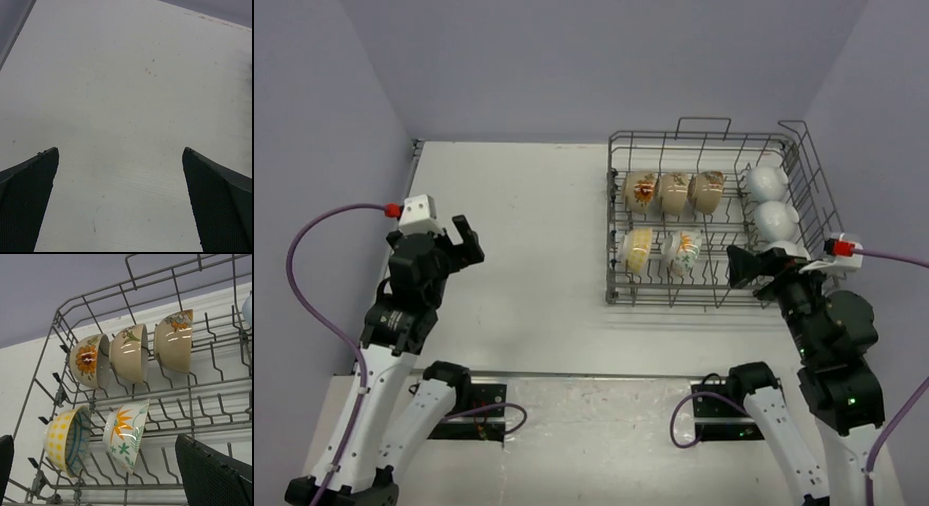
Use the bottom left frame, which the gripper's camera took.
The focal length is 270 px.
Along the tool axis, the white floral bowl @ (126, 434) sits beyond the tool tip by 4.8 in.
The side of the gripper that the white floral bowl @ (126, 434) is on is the right.
